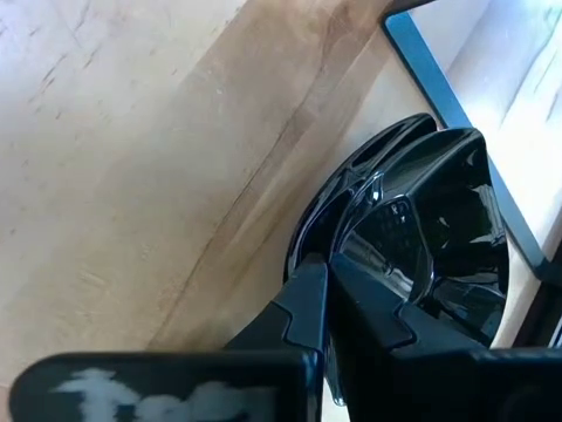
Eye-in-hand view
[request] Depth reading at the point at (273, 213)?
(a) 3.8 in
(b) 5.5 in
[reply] (b) 5.5 in
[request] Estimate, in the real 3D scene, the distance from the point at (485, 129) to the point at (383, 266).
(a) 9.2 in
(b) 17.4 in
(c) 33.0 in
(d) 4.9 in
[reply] (d) 4.9 in
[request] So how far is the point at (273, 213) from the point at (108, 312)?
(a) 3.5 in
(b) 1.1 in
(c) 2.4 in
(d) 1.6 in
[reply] (c) 2.4 in
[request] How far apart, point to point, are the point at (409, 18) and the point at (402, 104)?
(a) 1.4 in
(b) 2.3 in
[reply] (a) 1.4 in
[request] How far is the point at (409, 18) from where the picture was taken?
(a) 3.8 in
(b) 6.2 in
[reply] (b) 6.2 in
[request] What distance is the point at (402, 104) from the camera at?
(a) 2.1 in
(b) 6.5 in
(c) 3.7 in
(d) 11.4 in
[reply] (b) 6.5 in
